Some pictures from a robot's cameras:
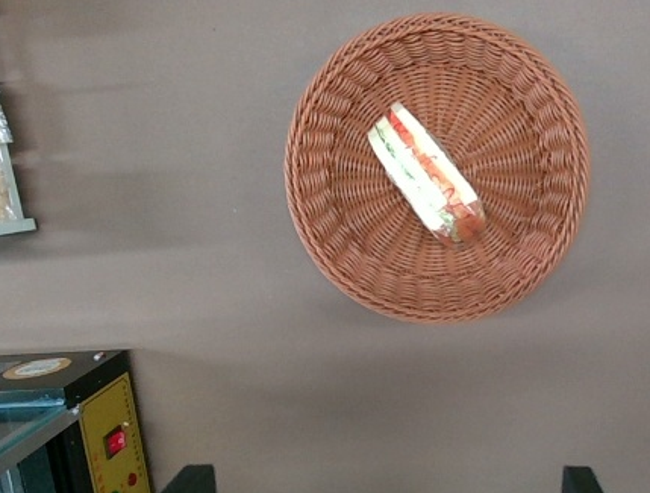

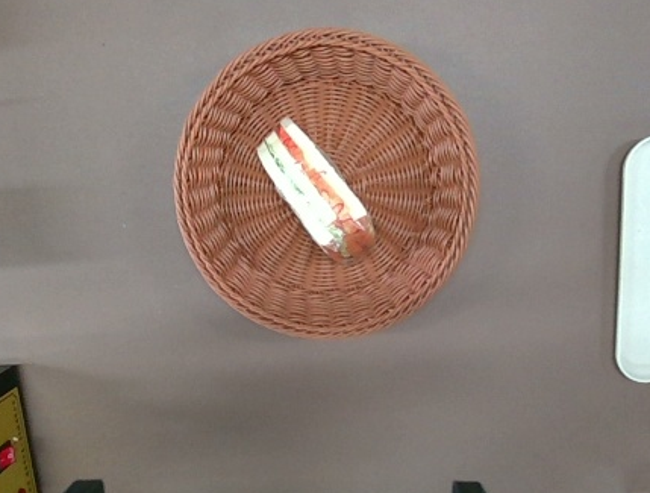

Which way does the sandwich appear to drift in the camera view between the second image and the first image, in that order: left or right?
Right
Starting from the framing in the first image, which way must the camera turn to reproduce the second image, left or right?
Right
